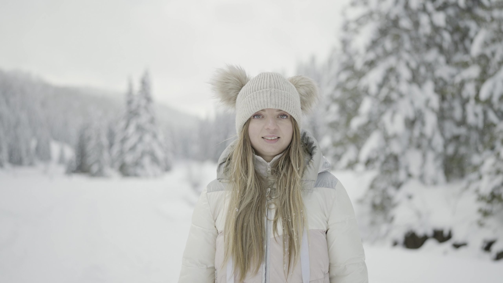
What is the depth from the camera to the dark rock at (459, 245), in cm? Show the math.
Edge pixels: (451, 244), (467, 244)
Real size across the line of sight ≈ 36.6 cm
Size in the image = 467 − 451 = 16 px
Focal length ≈ 260 px
Distance from the camera = focal length × real size ÷ size in the image = 260 × 36.6 ÷ 16 = 594.8 cm
